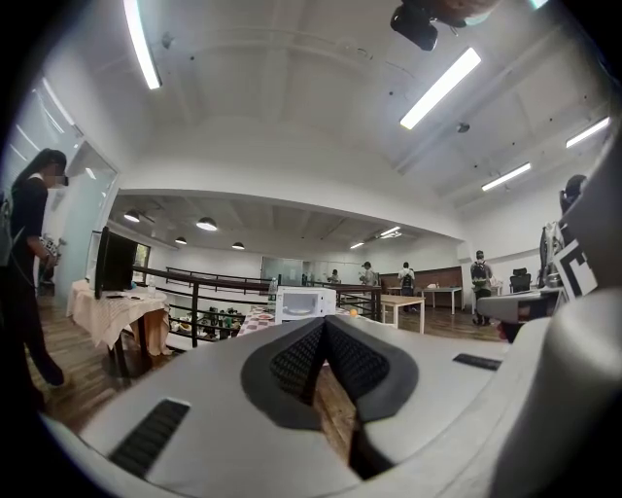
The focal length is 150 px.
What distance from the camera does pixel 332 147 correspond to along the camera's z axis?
7.256ft

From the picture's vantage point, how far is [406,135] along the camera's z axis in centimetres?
181.0

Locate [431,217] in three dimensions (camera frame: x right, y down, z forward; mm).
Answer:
(2510, -635, 2756)

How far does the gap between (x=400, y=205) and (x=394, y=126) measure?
1396 mm

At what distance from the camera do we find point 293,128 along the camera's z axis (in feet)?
6.586

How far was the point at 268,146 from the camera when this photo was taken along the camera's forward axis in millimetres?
1925

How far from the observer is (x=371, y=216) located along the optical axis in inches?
91.59

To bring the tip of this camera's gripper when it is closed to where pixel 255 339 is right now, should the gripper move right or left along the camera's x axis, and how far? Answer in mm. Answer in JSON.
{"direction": "left", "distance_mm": 42}

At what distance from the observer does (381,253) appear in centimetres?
545.0

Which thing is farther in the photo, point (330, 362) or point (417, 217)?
point (417, 217)

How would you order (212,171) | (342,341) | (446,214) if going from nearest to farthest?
(342,341)
(212,171)
(446,214)

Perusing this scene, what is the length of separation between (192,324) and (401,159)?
4162 millimetres

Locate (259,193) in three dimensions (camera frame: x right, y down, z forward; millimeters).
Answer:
(-808, -730, 1876)

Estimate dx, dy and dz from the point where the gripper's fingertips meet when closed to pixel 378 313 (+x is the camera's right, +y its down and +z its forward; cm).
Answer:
(94.2, 100.8, 197.4)

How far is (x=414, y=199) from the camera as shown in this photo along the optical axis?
8.764 ft

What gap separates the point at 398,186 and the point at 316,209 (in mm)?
1797

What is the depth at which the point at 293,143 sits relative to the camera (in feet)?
6.659

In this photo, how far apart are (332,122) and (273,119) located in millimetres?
924

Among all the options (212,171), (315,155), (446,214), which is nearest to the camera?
(212,171)

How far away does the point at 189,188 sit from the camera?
5.247 feet

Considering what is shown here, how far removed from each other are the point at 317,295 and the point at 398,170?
114.62 inches

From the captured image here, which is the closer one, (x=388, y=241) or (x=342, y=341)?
(x=342, y=341)

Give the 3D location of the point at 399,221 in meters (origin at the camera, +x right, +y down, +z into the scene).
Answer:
(1.505, -0.454, 2.471)

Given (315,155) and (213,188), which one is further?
(315,155)

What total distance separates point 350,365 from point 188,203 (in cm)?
489.6

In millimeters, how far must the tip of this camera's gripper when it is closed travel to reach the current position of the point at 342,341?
29

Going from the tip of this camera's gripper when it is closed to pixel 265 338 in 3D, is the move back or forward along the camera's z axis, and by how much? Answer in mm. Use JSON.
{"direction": "back", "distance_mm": 40}
